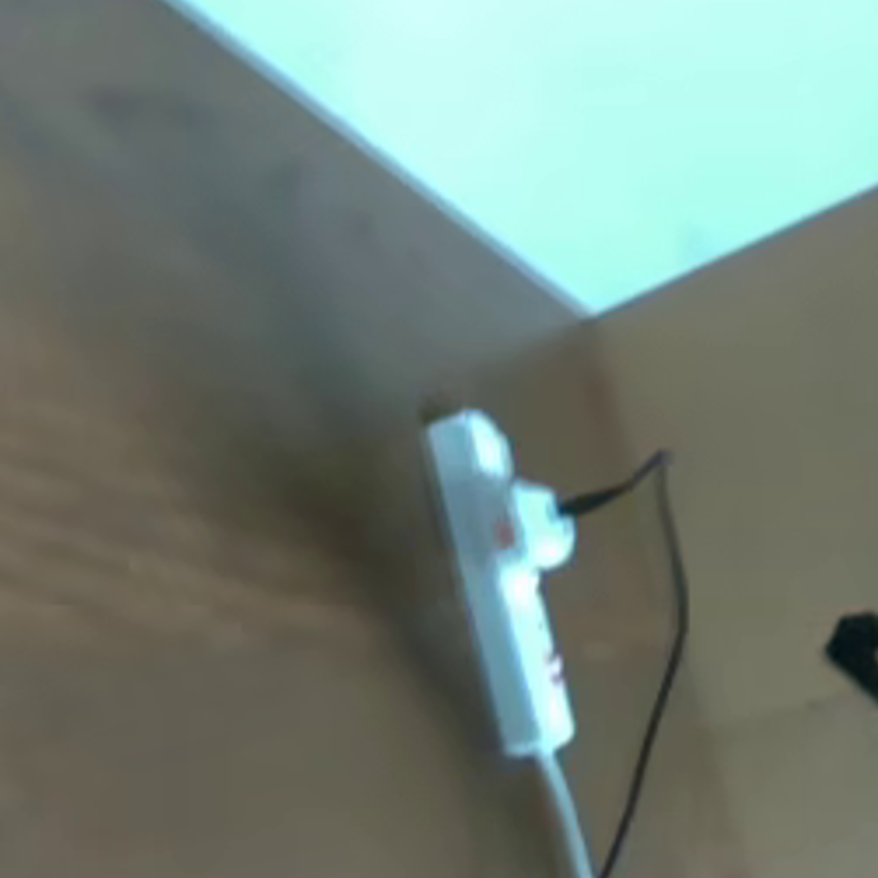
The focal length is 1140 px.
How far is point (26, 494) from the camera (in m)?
0.396
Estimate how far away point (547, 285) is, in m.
1.052
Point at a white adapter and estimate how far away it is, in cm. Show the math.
Location: (498, 508)
Endpoints: (479, 414), (564, 743)
Size in the image = sqrt((564 - 479)**2 + (743 - 414)**2) = 340 px
Actual size ~ 20.5 cm
Depth = focal length * actual size / size in the image = 1140 * 20.5 / 340 = 68.7 cm
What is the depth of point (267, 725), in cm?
47.5
